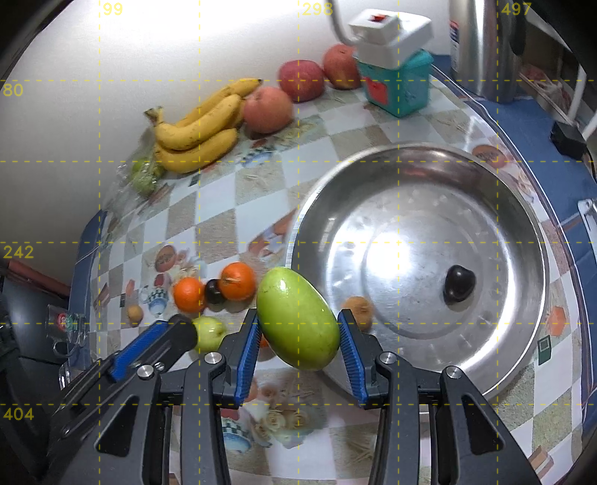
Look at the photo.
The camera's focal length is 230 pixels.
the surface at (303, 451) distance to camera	155 millimetres.
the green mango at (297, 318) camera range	98 millimetres.
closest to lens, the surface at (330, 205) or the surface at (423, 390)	The surface at (423, 390).
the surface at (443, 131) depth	210 millimetres.
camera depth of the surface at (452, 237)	176 millimetres.
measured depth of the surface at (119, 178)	412 millimetres.
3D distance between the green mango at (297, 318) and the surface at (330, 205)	137 millimetres.
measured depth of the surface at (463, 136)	198 millimetres.
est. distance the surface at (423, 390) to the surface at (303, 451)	166 millimetres.
